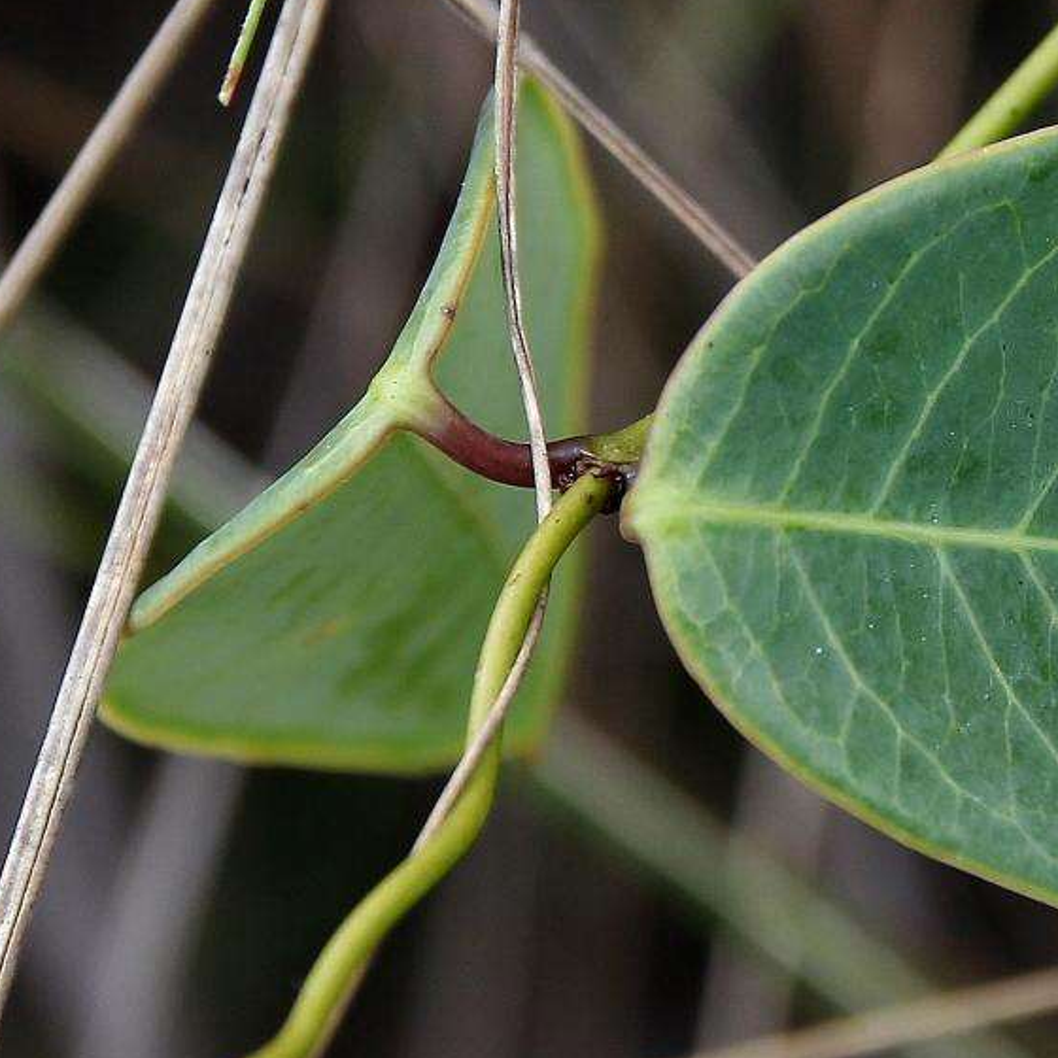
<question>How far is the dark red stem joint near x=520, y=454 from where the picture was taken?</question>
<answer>149 millimetres</answer>
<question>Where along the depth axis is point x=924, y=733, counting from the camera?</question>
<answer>141 millimetres</answer>
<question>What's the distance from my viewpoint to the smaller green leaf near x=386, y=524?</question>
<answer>155 millimetres</answer>
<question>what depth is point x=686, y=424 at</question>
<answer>143 millimetres</answer>
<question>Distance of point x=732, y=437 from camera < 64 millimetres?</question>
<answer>No</answer>
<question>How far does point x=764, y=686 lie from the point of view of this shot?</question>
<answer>141 millimetres</answer>
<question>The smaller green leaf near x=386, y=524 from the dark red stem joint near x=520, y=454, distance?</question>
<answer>10 millimetres</answer>
